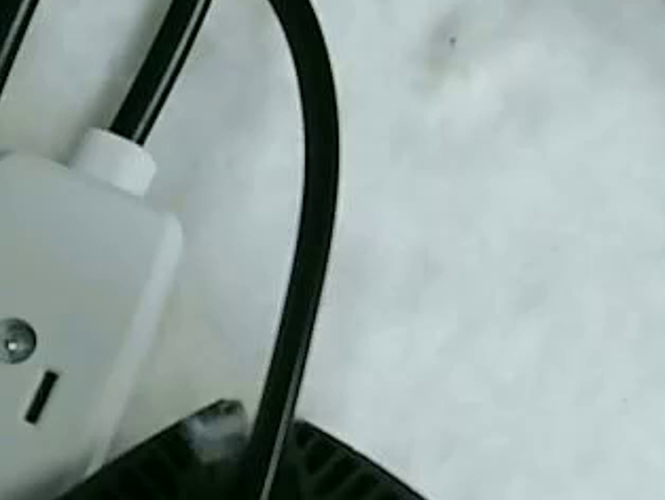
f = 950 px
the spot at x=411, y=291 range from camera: 141 mm
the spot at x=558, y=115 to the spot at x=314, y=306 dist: 52 mm
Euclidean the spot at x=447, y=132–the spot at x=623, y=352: 42 mm
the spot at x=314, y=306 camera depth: 125 mm
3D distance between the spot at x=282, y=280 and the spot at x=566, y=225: 44 mm
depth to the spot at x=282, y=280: 139 mm
